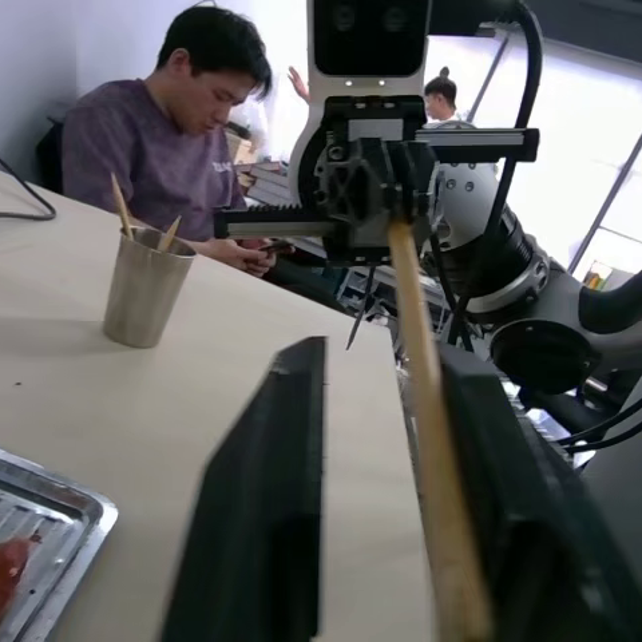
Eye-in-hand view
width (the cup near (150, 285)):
5.1 cm
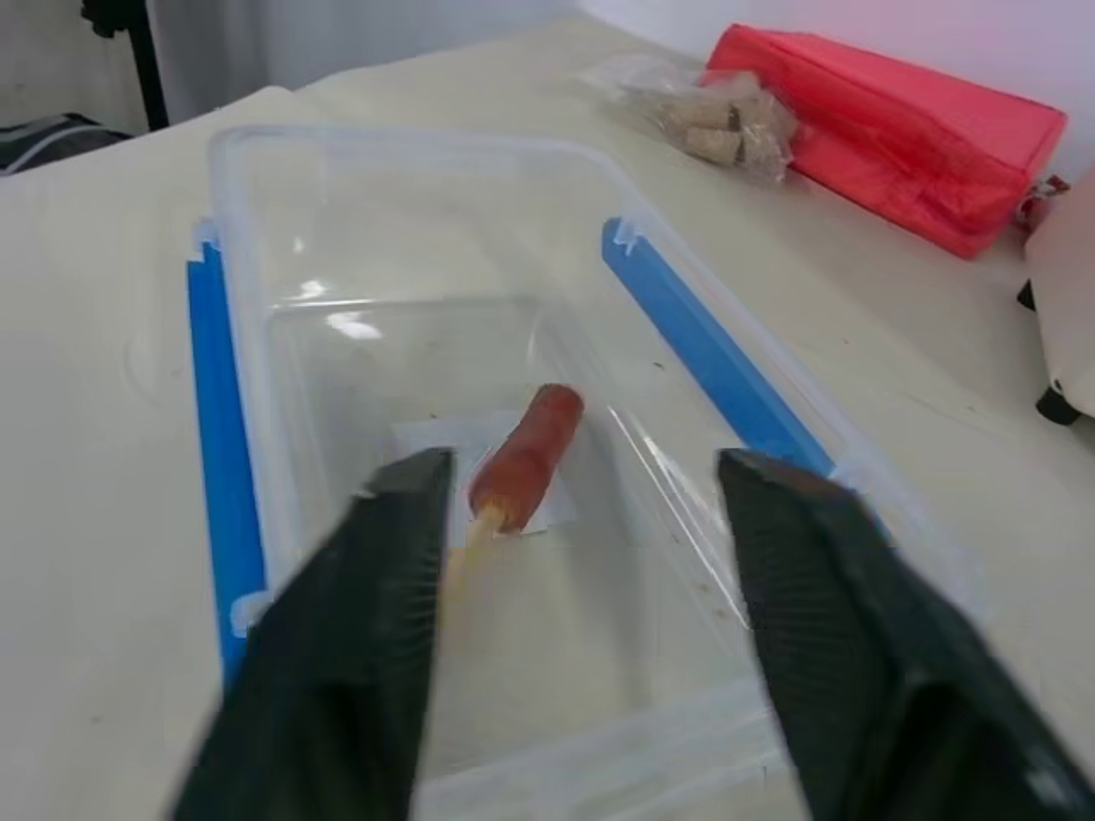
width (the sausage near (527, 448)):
1.8 cm
